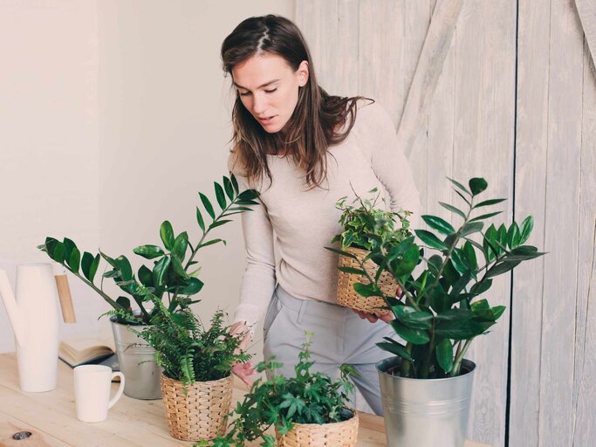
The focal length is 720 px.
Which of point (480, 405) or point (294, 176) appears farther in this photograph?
point (480, 405)

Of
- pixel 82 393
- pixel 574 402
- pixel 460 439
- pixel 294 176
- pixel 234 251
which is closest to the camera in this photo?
pixel 460 439

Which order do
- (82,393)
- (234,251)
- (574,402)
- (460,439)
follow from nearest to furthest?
1. (460,439)
2. (82,393)
3. (574,402)
4. (234,251)

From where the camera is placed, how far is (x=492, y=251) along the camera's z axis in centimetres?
128

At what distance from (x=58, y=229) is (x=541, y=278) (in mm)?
2847

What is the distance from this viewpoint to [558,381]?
245cm

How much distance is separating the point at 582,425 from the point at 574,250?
587 mm

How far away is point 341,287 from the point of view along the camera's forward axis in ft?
5.61

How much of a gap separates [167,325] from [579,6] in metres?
1.68

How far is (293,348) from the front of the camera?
207 cm

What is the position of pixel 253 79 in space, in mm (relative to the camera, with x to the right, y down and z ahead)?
(-112, -362, 1820)

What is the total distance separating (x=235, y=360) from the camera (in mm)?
1460

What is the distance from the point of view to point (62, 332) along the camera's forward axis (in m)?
4.25

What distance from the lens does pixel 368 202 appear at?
1.54 meters

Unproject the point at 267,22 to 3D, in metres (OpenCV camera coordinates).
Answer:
(-0.08, -0.52, 1.86)

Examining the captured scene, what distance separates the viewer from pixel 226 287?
3.57 meters

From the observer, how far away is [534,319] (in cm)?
249

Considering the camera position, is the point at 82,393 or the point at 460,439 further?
the point at 82,393

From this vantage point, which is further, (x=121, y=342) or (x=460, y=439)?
(x=121, y=342)

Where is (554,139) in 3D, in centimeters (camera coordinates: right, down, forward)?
(86, -28, 241)

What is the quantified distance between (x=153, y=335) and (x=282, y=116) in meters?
0.71

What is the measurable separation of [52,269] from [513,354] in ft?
5.25

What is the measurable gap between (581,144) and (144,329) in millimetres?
1565
